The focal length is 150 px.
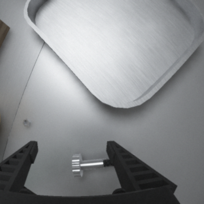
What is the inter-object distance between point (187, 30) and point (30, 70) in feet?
0.786

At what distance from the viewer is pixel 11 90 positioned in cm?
18.5

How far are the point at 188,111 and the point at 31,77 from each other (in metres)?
0.222

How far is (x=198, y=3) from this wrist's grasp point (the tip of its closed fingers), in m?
0.306

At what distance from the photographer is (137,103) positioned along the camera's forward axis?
15.5 centimetres

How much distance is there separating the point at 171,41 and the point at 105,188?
0.222m

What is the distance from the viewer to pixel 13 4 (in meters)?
0.192

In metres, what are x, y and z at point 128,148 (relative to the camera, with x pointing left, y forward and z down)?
(-0.035, 0.186, 0.058)

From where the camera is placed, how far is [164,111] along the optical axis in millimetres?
188

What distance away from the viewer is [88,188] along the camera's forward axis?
0.599 ft

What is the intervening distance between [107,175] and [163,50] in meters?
0.182

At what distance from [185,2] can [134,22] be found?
94mm

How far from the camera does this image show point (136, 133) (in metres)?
0.187

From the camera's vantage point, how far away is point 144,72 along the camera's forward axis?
18.5 centimetres

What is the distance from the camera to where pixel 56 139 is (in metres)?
0.185

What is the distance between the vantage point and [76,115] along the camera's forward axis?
187mm

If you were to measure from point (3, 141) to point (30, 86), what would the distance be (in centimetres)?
9.3

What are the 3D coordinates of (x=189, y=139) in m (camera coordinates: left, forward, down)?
(-0.126, 0.187, 0.051)

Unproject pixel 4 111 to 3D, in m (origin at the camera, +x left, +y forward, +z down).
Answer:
(0.138, 0.184, 0.015)
